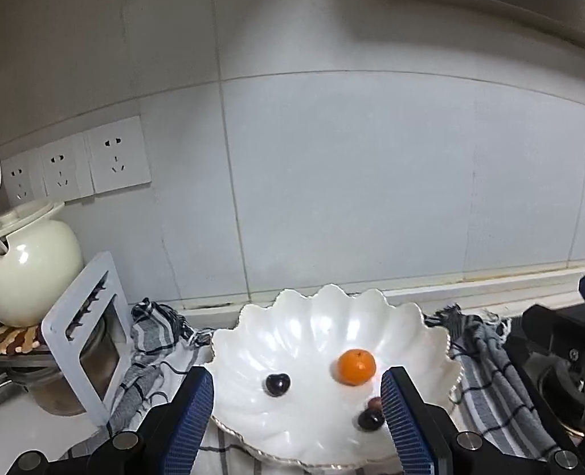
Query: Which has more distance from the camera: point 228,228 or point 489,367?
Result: point 228,228
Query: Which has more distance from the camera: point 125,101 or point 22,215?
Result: point 125,101
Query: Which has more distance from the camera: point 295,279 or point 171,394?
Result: point 295,279
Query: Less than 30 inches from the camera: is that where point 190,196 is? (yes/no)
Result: yes
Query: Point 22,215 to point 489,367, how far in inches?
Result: 23.6
